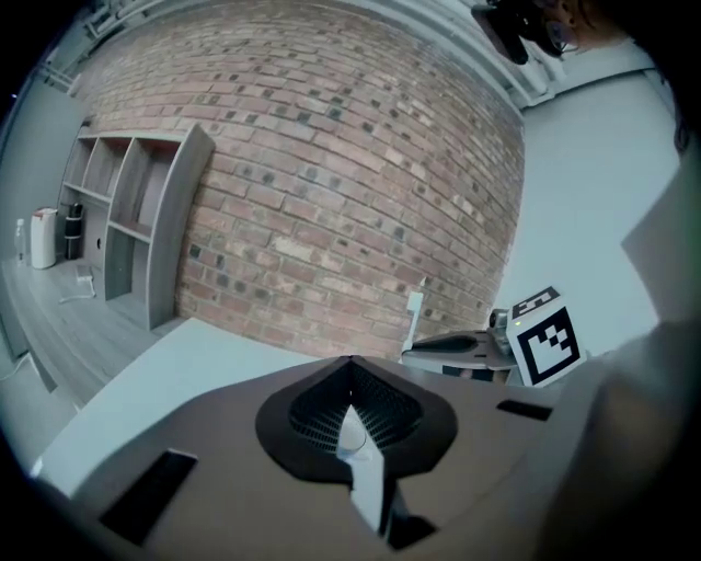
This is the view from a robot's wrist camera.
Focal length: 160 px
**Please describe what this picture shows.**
A wide-angle view from a gripper shows a brick wall, a wooden desk with shelves, a pale tabletop and a second device bearing a cube with black-and-white markers.

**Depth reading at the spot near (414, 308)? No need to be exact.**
Approximately 20 centimeters

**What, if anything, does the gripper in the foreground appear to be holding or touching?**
It appears to be touching a pale, pointed object at its black, ribbed tip.

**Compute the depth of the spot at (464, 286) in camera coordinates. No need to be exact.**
Approximately 64 centimeters

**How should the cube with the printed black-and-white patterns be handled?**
Gently, without covering its patterns.

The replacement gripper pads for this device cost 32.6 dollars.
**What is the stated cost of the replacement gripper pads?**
32.6 dollars

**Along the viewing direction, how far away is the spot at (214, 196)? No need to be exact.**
Approximately 39 centimeters

